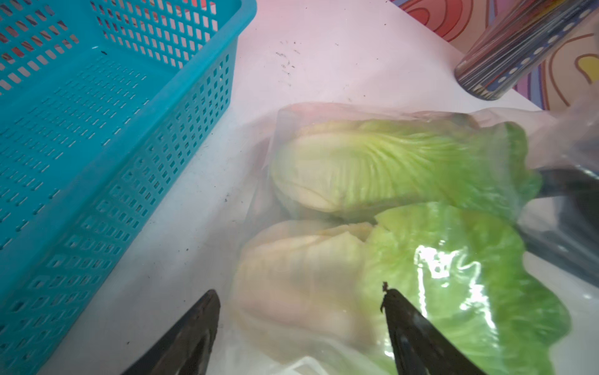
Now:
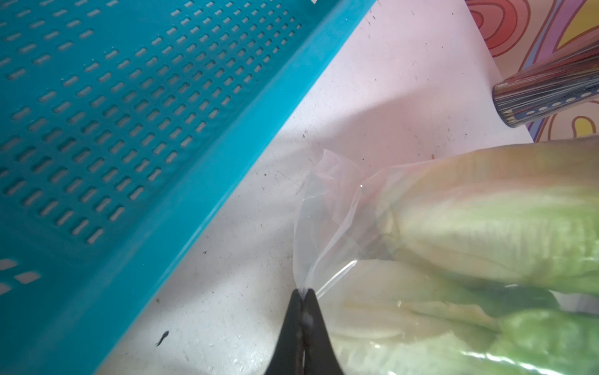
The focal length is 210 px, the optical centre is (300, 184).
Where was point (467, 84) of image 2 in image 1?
[418, 79]
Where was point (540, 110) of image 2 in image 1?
[511, 73]
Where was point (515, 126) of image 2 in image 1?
[496, 97]
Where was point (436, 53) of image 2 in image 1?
[371, 67]
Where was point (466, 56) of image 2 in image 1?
[411, 55]
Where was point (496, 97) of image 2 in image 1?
[460, 78]
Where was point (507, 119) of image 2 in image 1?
[482, 94]
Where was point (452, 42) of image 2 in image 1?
[390, 49]
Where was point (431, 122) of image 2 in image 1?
hidden
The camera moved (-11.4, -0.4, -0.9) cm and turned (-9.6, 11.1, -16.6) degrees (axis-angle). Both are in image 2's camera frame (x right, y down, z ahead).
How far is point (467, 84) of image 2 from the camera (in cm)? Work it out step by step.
Same point in image 1: (418, 79)
Lens distortion: small, but non-square pixels can throw off triangulation
Estimated depth ≈ 35.8 cm
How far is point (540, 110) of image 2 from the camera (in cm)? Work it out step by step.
Same point in image 1: (511, 73)
Lens distortion: small, but non-square pixels can throw off triangulation
Estimated depth ≈ 34.4 cm
